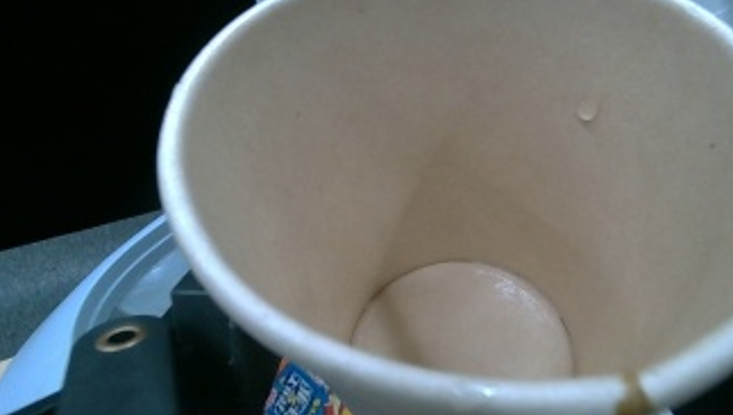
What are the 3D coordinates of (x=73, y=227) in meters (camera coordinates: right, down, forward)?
(-0.844, 0.058, 1.501)

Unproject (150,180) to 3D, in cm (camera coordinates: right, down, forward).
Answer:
(-61.4, -7.9, 146.6)

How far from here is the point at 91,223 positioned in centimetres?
151.1

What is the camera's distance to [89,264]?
1.509 meters

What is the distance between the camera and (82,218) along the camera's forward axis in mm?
1492

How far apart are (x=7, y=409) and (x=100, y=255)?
60.81 inches

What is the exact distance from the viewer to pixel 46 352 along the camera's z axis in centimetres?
16.4

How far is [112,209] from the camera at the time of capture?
1500 millimetres

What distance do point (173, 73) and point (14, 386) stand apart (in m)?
1.253

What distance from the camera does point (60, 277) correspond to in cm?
148.8

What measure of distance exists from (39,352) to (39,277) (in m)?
1.569

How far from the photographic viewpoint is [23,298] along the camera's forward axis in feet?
4.730

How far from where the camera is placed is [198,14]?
3.972 feet

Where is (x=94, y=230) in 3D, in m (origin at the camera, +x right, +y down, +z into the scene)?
(-0.846, 0.070, 1.613)

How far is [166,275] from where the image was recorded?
0.689 ft
